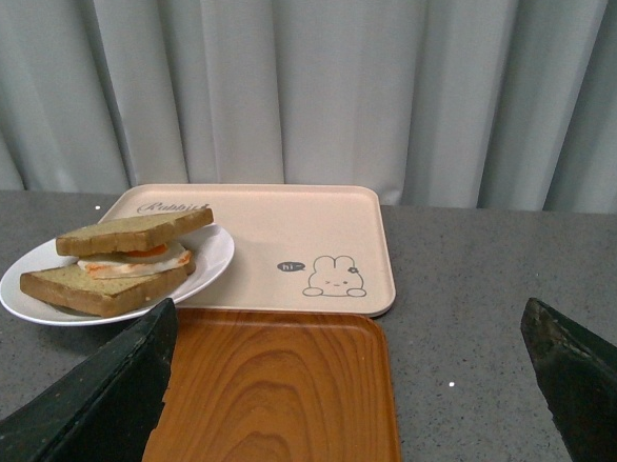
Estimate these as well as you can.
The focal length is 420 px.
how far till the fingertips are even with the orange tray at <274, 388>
154 mm
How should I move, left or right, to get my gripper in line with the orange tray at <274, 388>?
Left
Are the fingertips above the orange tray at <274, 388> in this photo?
Yes
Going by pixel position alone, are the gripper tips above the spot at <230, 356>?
Yes
